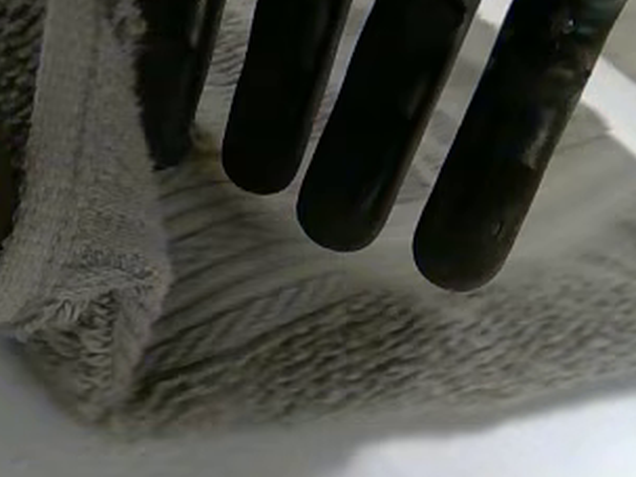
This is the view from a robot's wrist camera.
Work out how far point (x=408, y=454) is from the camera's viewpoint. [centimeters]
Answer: Roughly 15.7 centimeters from the viewpoint.
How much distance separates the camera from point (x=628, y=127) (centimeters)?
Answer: Roughly 54.2 centimeters.
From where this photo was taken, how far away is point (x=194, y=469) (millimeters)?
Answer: The depth is 126 millimeters.
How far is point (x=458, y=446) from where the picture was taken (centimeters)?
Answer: The depth is 16.8 centimeters.
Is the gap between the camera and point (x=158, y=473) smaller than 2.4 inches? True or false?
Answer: False
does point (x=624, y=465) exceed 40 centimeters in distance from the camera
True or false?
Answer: False
